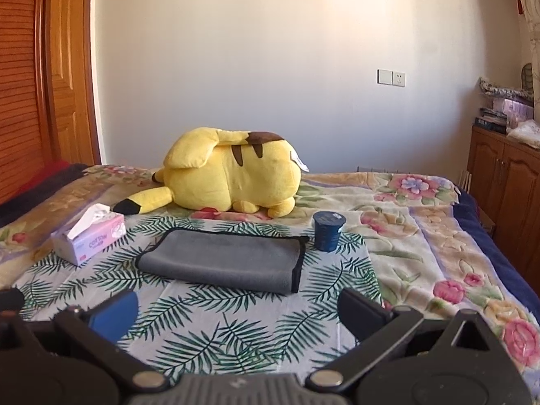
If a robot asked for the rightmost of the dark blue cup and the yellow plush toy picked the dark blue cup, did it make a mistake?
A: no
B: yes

A

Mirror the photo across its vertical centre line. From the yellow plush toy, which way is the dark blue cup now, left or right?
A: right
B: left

B

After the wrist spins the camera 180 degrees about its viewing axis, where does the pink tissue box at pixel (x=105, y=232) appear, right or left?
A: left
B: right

B

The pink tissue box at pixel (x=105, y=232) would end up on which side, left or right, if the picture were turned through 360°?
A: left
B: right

A

